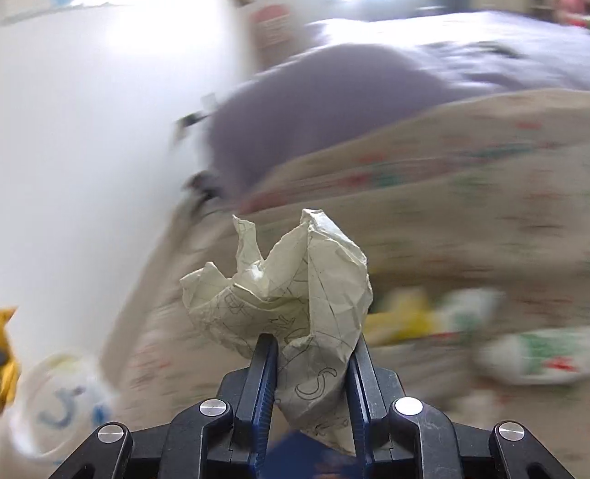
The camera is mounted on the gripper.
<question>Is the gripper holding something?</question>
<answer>Yes, it is holding something crumpled between its fingers.</answer>
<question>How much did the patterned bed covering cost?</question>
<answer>The photo can't tell that.</answer>
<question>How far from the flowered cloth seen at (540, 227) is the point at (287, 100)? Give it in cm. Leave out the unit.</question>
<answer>26</answer>
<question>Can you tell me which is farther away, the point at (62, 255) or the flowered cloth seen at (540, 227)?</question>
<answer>point at (62, 255)</answer>
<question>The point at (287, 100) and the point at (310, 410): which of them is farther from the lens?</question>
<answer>point at (287, 100)</answer>
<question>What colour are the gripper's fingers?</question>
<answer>The gripper's fingers are black.</answer>
